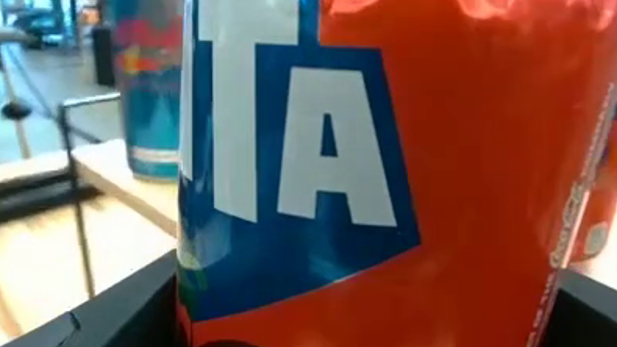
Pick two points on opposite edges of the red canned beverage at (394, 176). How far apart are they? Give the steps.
Physical span ≈ 5.6 cm
Opposite edges: (179, 172), (590, 180)
Span in the image = √((590 - 179)² + (180 - 172)²) = 411 px
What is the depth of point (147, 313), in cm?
7.7
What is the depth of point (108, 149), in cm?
32.6
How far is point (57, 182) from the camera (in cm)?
61.3
